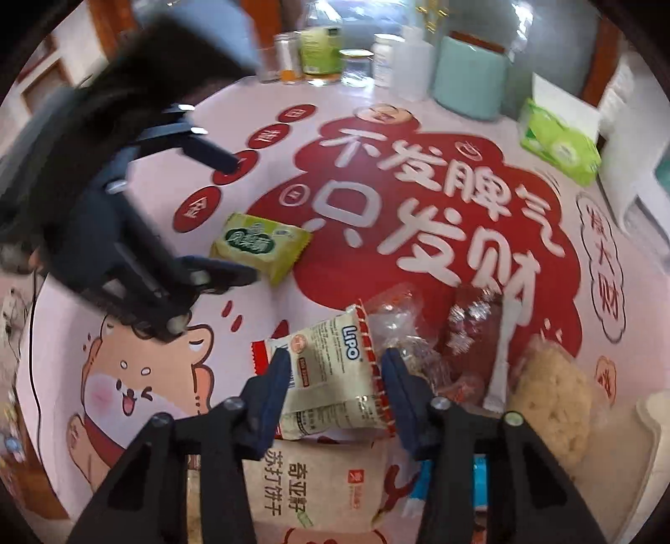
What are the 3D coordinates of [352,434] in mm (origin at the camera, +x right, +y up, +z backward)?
(10, -87, -134)

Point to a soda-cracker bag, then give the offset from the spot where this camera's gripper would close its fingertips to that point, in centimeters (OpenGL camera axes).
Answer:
(318, 481), offset (-1.1, -7.0, 1.7)

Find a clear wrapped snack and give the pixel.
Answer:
[398,317]

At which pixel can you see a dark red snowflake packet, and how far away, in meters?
(468, 330), 0.144 meters

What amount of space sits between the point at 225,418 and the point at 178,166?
0.343 meters

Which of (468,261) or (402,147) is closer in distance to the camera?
(468,261)

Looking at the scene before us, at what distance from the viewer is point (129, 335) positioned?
171mm

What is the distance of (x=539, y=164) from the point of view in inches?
9.29

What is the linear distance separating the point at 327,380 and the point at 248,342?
7.1cm

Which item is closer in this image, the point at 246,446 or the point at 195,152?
the point at 246,446

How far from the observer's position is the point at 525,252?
18.0 cm

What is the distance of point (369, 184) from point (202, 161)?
0.476ft

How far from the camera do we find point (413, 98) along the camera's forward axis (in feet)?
1.005

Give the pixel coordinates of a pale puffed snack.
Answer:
(552, 401)

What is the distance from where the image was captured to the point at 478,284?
171 mm

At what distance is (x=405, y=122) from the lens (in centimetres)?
27.2

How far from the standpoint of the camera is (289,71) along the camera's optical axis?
0.344 metres

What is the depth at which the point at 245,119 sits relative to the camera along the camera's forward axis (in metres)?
0.308

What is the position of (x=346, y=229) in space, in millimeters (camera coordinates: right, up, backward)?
(8, 47, -199)

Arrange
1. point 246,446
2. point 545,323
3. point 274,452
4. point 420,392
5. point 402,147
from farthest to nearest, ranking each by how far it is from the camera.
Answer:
point 402,147
point 545,323
point 274,452
point 420,392
point 246,446

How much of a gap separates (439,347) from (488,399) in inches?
1.84
